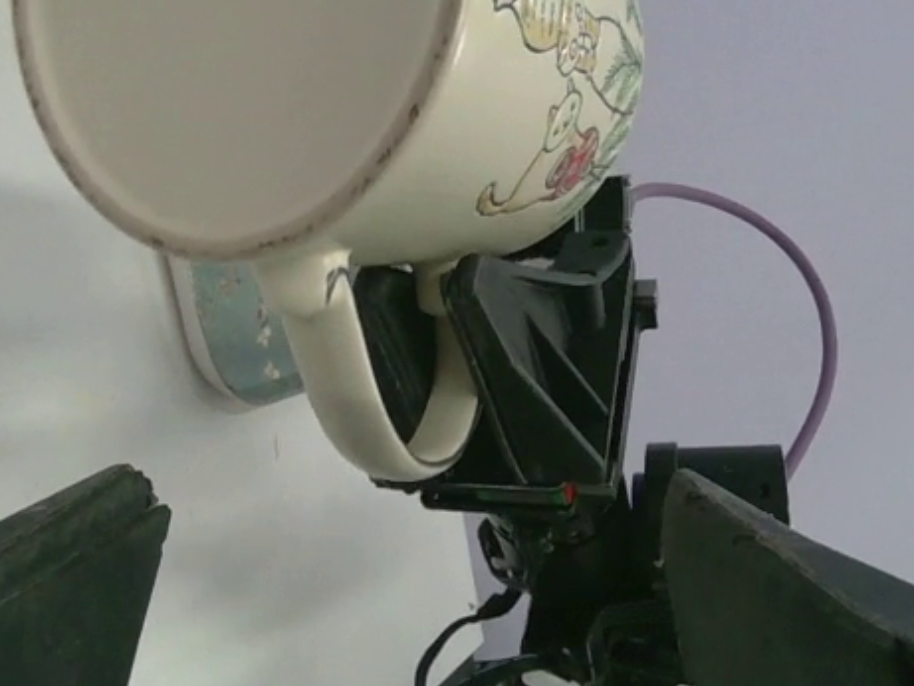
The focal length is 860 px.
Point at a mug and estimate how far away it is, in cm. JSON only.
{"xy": [338, 74], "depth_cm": 14.0}
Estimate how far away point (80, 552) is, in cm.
11.6
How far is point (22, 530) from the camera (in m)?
0.109
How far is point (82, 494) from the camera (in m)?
0.124
